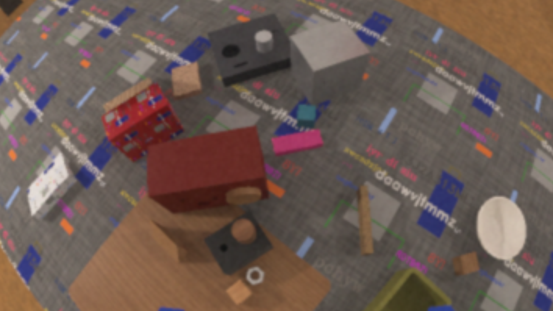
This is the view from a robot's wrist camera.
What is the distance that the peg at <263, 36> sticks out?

about 2.5cm

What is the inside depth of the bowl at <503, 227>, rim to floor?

about 2.5cm

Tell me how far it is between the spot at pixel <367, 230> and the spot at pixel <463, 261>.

about 13.5cm

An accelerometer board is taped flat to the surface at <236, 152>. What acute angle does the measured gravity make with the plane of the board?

about 90 deg

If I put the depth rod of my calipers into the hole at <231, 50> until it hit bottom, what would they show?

about 1.7cm

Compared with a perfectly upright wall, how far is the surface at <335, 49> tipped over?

about 90 deg

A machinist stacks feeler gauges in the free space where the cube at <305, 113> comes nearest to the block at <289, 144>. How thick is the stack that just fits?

about 0.7cm

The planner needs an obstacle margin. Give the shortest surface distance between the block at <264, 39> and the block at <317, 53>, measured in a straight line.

about 0.9cm

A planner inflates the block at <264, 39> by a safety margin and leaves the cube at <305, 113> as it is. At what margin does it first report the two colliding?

about 8.6cm

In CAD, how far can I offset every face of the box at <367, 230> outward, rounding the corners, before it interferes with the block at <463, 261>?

about 11.9cm

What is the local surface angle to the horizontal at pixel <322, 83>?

about 90 deg

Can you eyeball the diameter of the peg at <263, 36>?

about 2.5cm

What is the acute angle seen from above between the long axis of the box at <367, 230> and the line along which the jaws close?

about 89 deg

